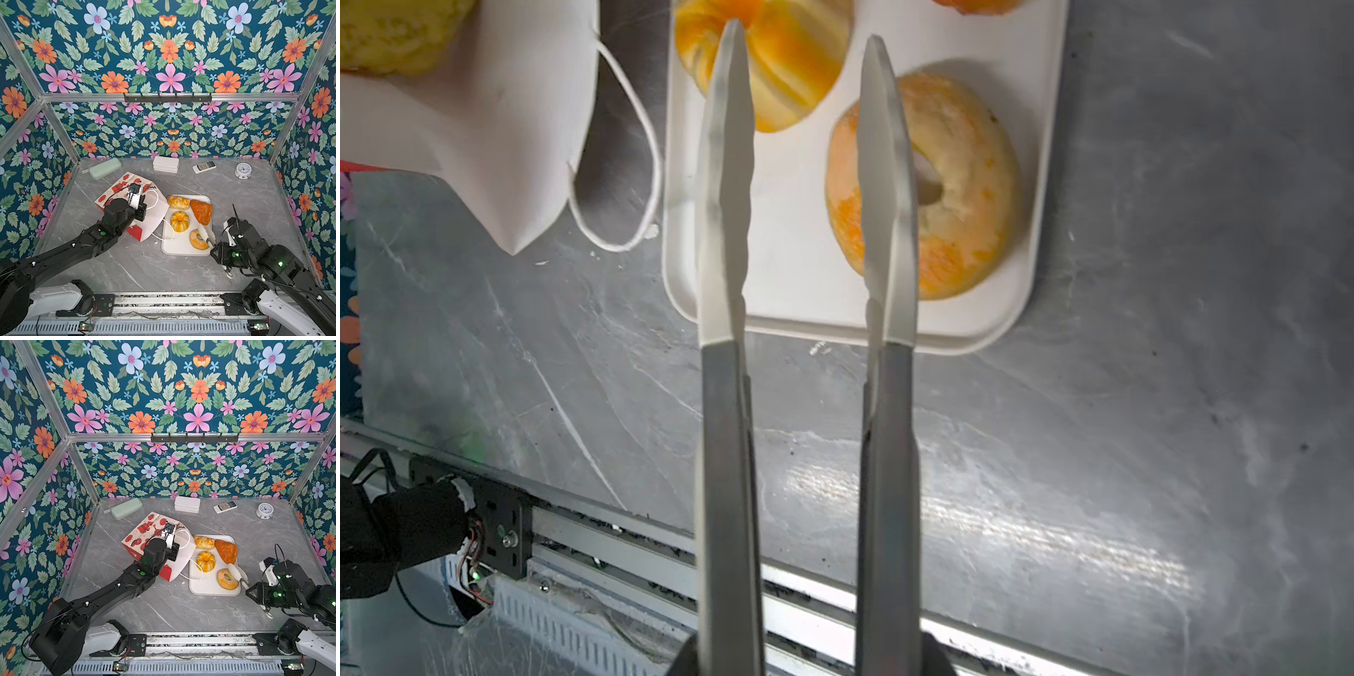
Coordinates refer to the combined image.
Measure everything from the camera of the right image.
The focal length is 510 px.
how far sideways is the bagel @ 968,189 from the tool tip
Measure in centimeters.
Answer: Approximately 6.8 centimeters to the right.
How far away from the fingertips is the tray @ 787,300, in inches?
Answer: Close to 8.5 inches.
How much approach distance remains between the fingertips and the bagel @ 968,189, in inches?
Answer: About 6.0 inches.
